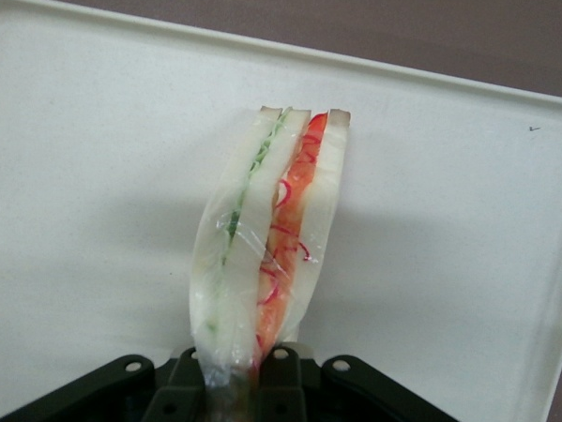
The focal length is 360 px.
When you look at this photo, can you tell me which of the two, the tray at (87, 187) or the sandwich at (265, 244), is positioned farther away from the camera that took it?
The tray.
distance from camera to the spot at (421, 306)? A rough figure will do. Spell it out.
Twenty-three centimetres.
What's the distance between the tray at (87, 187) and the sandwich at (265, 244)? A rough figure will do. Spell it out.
Thirteen centimetres.
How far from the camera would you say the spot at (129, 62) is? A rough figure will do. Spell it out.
Twenty centimetres.
